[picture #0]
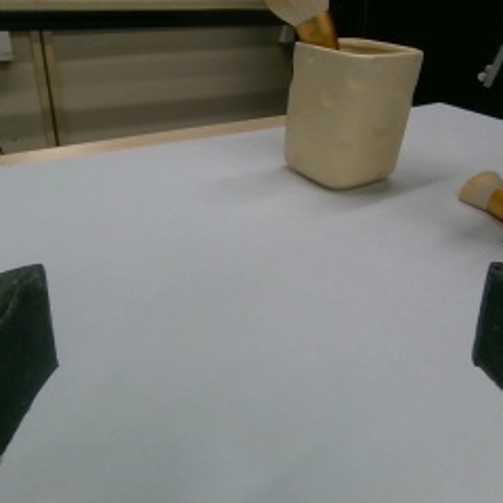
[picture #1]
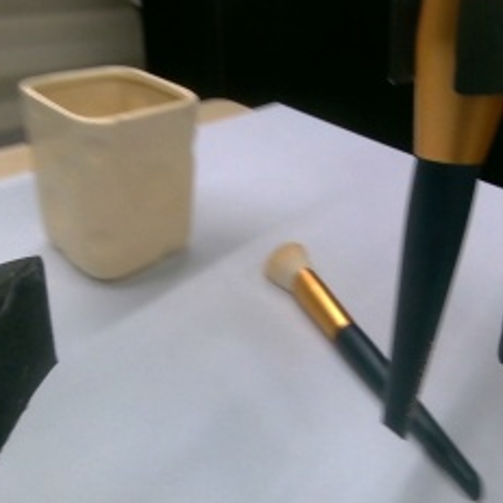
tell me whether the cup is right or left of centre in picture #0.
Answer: right
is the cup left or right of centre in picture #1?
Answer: left
